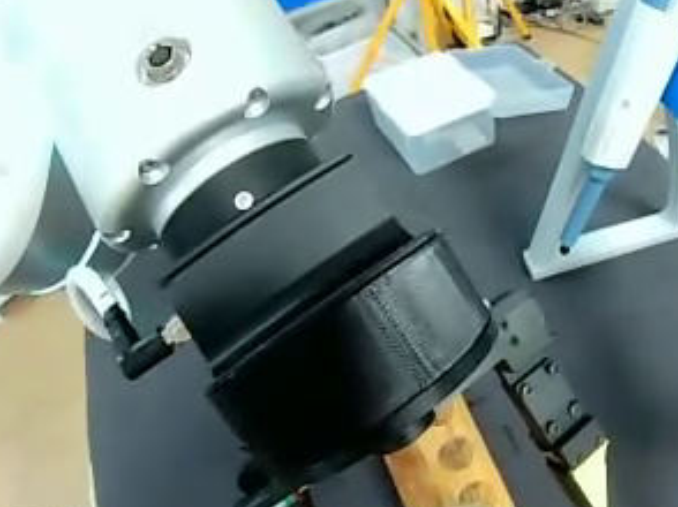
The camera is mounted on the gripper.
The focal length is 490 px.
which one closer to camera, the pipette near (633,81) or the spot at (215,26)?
The spot at (215,26)
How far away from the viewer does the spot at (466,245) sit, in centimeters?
44.1cm
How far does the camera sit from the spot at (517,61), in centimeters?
57.0cm
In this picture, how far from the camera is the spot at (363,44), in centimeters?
189.8cm
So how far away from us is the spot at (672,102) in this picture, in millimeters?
204mm
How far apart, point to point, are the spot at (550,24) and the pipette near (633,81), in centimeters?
238.3cm
